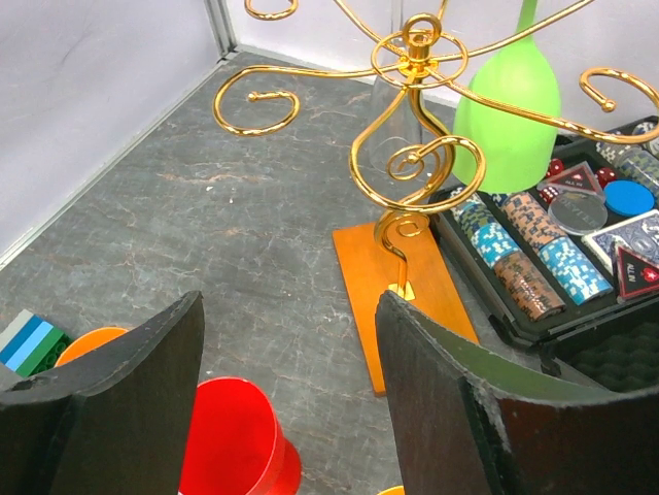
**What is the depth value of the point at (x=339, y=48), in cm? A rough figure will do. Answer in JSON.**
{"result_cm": 79}

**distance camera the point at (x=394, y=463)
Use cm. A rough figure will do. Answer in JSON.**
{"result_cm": 44}

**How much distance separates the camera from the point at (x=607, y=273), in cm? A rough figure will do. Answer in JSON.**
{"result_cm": 47}

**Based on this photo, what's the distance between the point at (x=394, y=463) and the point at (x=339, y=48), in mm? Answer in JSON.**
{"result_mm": 666}

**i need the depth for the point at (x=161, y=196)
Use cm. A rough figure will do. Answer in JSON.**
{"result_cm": 66}

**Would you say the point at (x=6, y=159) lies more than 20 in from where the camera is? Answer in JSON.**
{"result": true}

